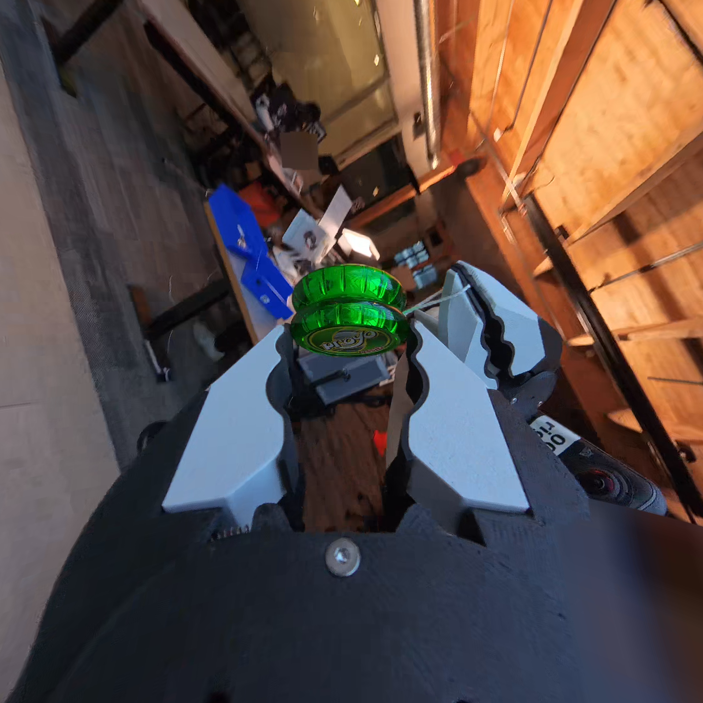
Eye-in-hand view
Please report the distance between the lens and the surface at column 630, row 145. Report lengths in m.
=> 2.49 meters
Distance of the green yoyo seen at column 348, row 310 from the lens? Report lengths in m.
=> 0.12 meters
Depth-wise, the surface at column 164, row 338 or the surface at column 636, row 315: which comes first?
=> the surface at column 164, row 338
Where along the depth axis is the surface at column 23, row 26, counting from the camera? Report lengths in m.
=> 1.69 meters
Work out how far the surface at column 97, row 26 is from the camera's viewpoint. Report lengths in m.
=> 1.75 meters
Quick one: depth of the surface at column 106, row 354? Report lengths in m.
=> 1.35 meters
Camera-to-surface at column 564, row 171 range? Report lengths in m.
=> 3.43 meters
